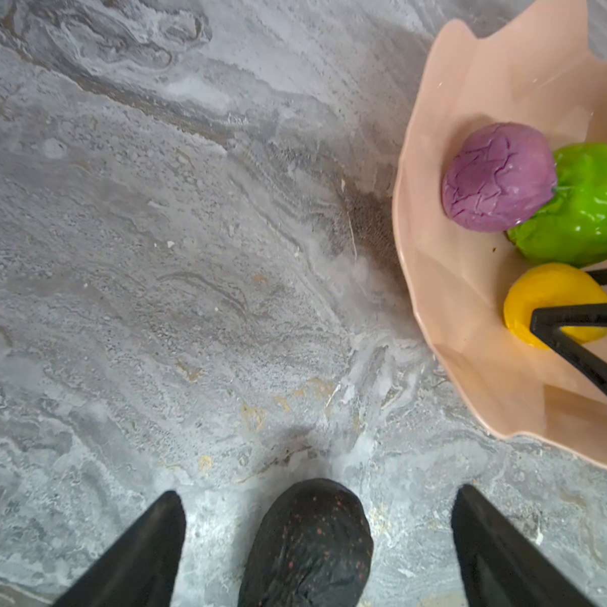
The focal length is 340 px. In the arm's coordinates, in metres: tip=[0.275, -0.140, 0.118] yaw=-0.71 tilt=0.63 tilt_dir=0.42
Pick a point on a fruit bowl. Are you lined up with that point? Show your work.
Fruit bowl: at (527, 74)
Spot straight below the gripper: (259, 426)
Gap right in the image: about 0.164 m
Gap up in the image: about 0.205 m
Image right, in the arm's axes = (cos(yaw), sin(yaw)) = (cos(-0.71), sin(-0.71)) = (0.758, -0.652)
Image up, in the arm's axes = (-sin(yaw), cos(yaw)) = (0.652, 0.758)
Move = gap right * image right + gap up * image up = 0.164 * (0.758, -0.652) + 0.205 * (0.652, 0.758) = (0.258, 0.048) m
New position = tip + move = (0.275, -0.140) + (0.258, 0.048) = (0.533, -0.092) m
Length of the move = sqrt(0.258^2 + 0.048^2) = 0.262 m
Lined up (within 0.02 m)? 0.262 >= 0.02, so no
